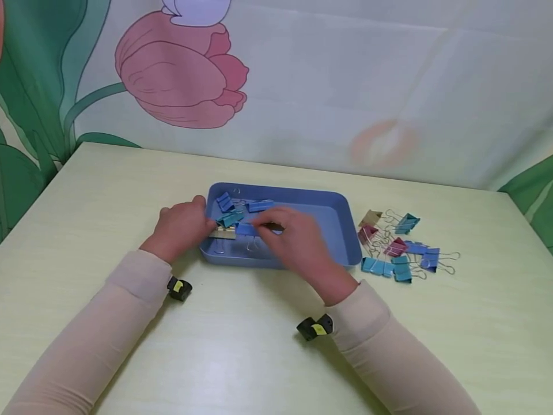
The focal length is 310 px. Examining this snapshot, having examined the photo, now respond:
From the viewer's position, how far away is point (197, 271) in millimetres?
487

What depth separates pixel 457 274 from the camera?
0.585 meters

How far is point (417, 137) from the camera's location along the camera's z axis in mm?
669

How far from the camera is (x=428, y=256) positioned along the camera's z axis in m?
0.592

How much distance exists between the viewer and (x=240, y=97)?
0.571 metres

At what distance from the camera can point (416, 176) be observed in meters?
0.741

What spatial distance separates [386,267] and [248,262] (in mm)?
243

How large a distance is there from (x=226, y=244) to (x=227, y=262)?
4.8cm

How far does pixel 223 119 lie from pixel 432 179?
502mm

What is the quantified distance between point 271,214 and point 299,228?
0.047 meters

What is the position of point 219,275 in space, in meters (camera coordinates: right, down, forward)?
(-0.091, 0.121, 0.486)

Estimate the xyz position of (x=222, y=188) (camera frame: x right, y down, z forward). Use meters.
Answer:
(-0.109, -0.043, 0.612)

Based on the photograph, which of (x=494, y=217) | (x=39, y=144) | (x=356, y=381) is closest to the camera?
(x=356, y=381)

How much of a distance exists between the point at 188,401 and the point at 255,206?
35.3cm

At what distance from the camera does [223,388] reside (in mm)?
386

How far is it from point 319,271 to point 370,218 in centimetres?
25.3

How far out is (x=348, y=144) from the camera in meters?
0.672

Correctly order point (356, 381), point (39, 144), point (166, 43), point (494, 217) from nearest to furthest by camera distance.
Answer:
point (356, 381) → point (166, 43) → point (39, 144) → point (494, 217)

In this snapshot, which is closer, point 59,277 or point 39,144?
point 59,277

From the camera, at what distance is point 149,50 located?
49.8cm

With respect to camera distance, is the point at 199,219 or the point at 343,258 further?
the point at 343,258

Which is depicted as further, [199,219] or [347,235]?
[347,235]

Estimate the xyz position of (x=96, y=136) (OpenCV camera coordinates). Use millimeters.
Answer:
(-400, -177, 653)
